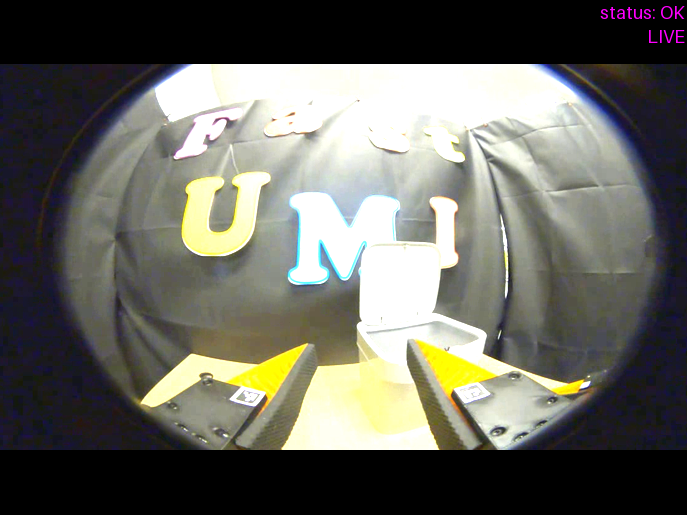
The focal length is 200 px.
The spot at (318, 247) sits six hundred thirty-three millimetres from the camera.
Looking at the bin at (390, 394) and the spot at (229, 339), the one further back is the spot at (229, 339).
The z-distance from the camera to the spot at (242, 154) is five hundred eighty-one millimetres.
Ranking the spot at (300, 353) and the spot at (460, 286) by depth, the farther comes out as the spot at (460, 286).
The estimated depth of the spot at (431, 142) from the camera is seven hundred ninety-one millimetres.
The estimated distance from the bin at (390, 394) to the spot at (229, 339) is five hundred ninety-four millimetres.
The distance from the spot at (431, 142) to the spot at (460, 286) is eight hundred thirty-seven millimetres.
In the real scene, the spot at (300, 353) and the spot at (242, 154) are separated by seven hundred seventy-five millimetres, point to point.
